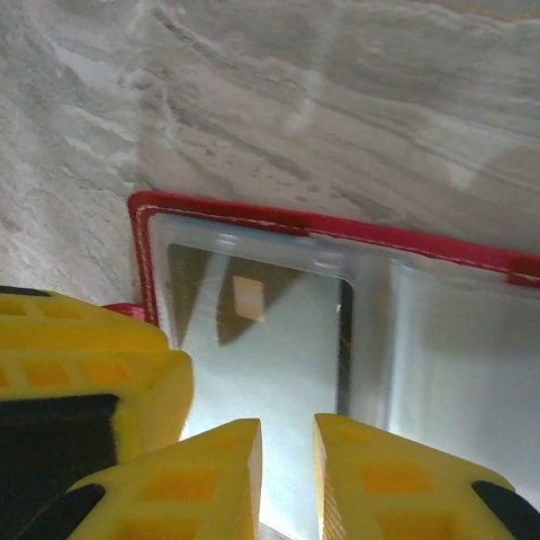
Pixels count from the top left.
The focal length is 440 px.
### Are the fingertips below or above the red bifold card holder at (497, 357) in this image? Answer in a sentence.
In the image, the fingertips are below the red bifold card holder at (497, 357).

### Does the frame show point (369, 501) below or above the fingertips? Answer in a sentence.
In the frame, point (369, 501) is below the fingertips.

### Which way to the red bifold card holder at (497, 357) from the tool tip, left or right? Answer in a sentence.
In this image, the red bifold card holder at (497, 357) sits on the gripper's right.

